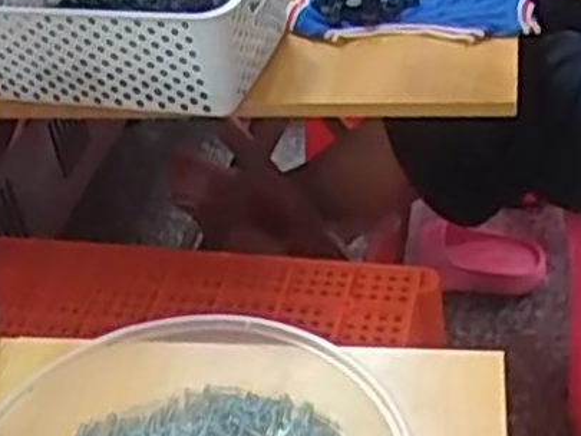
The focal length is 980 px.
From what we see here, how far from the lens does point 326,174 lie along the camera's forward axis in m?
1.227

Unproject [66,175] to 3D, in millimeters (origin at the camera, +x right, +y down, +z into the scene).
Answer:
(-333, -63, 1435)

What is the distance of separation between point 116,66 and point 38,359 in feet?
1.133

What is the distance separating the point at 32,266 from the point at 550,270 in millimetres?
736

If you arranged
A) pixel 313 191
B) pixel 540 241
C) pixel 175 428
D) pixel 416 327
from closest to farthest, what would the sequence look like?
1. pixel 175 428
2. pixel 416 327
3. pixel 313 191
4. pixel 540 241

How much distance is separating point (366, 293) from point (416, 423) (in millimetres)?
441

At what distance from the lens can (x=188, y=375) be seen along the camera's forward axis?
557 millimetres

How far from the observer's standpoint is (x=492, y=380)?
550 mm

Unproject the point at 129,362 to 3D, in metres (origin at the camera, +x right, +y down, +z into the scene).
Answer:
(-0.091, 0.081, 0.551)

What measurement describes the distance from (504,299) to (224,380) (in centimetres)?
88.9

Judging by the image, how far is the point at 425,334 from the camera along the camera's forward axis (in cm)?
91.1

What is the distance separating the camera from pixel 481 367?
0.555m

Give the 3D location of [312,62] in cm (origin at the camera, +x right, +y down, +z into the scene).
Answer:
(2.1, -15.0, 94.1)

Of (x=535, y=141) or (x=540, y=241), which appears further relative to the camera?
(x=540, y=241)

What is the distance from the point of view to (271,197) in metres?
1.280

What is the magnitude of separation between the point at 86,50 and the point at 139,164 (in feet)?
2.004

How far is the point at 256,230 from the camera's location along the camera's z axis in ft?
4.346

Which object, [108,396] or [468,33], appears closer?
[108,396]

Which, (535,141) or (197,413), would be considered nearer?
(197,413)

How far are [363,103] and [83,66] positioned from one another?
25.7cm

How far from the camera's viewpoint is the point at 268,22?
2.916ft

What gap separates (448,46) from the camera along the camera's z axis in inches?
36.43

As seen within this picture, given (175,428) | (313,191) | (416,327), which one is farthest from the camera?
(313,191)
